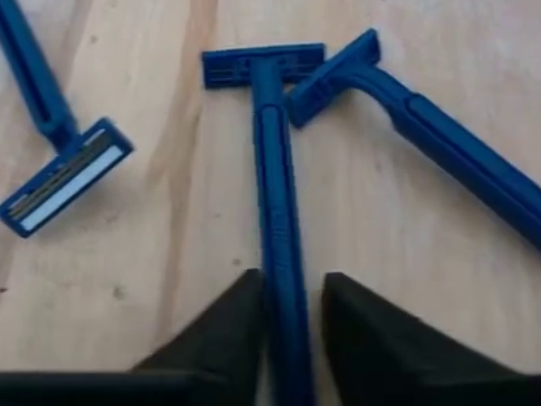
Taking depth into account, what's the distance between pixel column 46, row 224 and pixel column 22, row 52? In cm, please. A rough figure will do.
5 centimetres
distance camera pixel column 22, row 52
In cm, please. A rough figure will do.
11 centimetres
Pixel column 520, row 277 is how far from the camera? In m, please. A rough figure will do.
0.10 metres
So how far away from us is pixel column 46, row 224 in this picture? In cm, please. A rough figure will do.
10 centimetres
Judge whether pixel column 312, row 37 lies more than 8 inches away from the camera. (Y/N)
N
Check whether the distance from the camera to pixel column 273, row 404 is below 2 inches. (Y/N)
N
